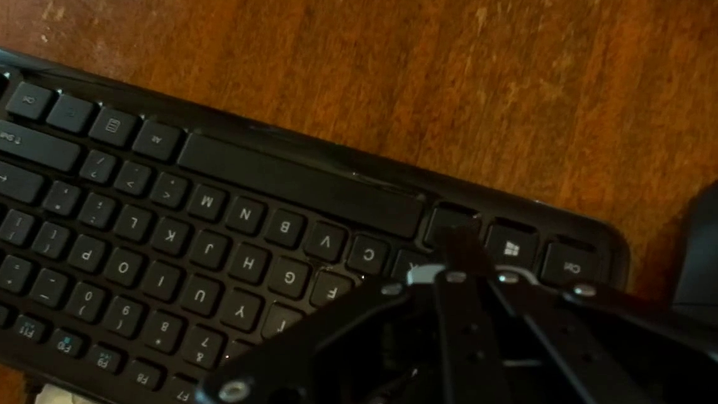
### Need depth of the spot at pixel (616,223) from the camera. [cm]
Estimated at 19.6cm.

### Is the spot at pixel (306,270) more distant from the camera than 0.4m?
no

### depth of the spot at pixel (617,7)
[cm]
It's about 21.4cm away.

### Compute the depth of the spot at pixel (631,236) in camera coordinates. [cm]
The spot at pixel (631,236) sits about 19.4cm away.

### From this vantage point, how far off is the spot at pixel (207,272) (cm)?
Looks like 19.9cm.

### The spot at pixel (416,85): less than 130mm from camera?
no

